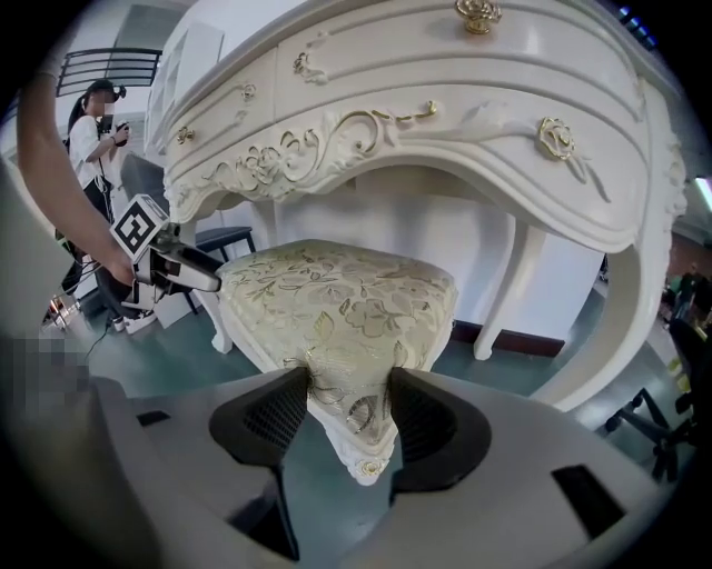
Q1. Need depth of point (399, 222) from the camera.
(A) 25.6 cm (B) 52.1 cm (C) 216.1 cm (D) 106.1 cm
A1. (B) 52.1 cm

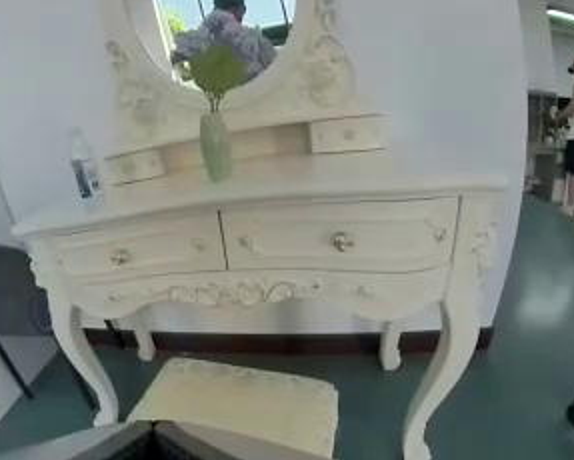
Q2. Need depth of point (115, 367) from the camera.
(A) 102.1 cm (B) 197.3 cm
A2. (A) 102.1 cm

